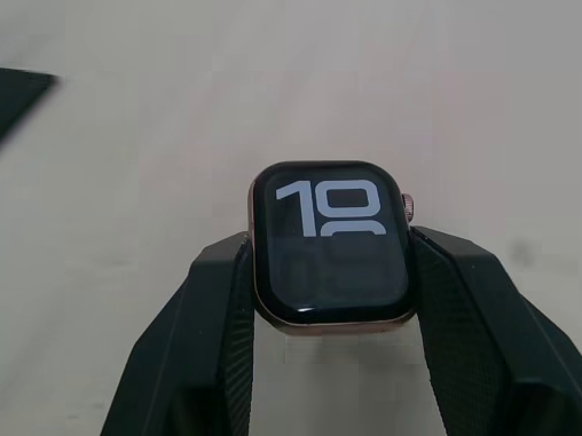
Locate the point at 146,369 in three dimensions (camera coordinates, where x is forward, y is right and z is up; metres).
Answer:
(0.062, -0.020, -0.021)

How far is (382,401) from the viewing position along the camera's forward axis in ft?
0.323

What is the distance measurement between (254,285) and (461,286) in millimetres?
40

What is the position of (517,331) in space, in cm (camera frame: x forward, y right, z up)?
(6.3, 3.1, -1.6)

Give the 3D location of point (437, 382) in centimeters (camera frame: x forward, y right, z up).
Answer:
(8.3, 2.7, -3.0)

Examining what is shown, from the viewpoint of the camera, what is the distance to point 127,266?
0.459ft

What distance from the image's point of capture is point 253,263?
9.5 centimetres

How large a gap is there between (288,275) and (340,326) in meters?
0.014

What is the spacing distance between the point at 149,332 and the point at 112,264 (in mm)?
81

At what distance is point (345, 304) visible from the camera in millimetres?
88

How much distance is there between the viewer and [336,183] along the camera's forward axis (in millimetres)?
103

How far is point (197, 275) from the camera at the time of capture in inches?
3.15

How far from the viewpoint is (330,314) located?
0.087 m

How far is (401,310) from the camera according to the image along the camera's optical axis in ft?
0.290

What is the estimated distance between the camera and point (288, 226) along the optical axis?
0.093 meters
